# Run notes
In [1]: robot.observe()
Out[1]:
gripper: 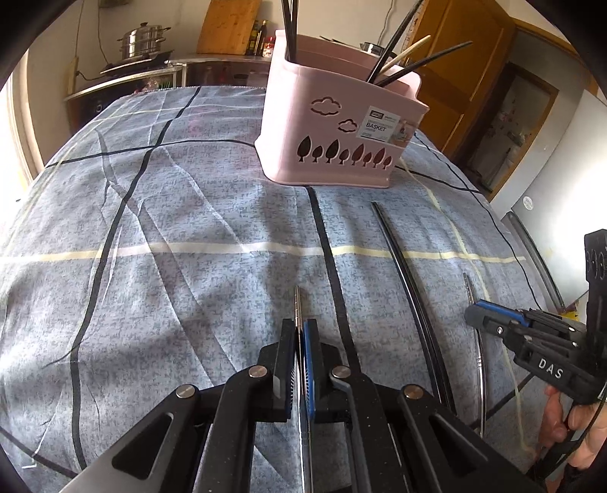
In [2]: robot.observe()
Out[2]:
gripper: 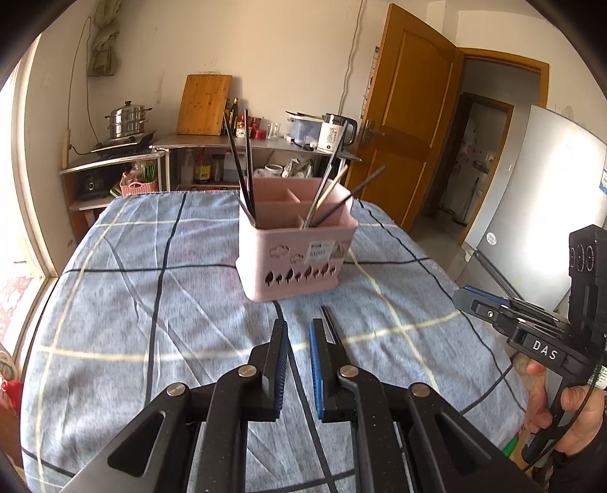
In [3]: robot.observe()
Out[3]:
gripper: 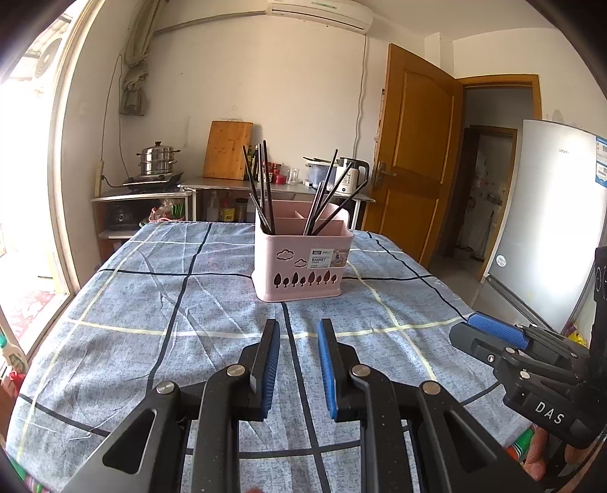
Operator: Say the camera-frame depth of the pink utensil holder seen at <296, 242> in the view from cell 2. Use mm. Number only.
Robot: 277
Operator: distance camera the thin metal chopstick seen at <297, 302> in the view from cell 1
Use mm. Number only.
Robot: 136
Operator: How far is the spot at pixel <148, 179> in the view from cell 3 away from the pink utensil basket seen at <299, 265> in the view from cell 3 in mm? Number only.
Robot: 1295
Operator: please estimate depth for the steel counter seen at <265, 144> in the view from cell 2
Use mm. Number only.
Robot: 1203
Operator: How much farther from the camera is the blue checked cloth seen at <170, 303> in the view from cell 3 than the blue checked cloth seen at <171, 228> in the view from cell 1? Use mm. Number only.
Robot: 166
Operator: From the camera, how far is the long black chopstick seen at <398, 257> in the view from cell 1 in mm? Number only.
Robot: 178
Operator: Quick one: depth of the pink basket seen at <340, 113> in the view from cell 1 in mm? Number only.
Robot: 160
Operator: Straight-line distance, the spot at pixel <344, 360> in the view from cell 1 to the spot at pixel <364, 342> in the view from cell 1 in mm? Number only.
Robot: 18
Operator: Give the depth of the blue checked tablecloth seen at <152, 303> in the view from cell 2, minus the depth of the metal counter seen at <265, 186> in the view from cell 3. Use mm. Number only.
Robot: -60
